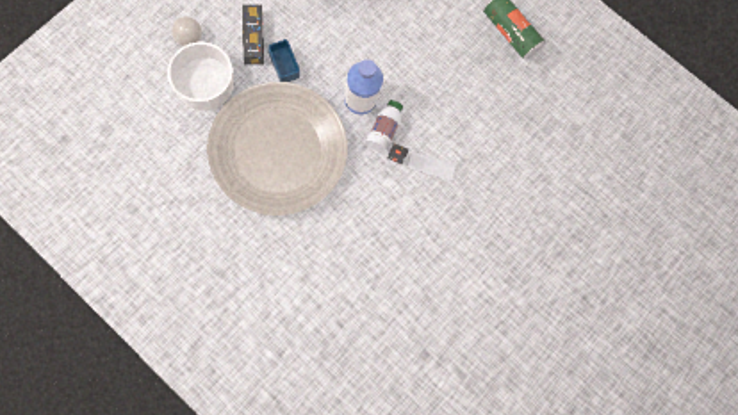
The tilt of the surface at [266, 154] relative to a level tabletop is 0 degrees.
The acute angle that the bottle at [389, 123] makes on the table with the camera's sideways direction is 66 degrees.
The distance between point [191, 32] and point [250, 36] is 11.0 cm.
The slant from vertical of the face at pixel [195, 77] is 90 degrees.
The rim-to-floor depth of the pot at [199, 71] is 5.0 cm.
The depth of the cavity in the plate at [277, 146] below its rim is 2.2 cm.
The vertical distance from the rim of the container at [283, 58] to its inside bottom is 2.7 cm.
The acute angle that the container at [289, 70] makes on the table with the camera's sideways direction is 68 degrees.
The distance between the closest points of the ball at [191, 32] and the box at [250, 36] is 7.8 cm.
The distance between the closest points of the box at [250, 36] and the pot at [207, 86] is 2.7 cm.
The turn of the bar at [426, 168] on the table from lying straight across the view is 15 degrees.
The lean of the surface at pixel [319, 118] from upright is 67 degrees.
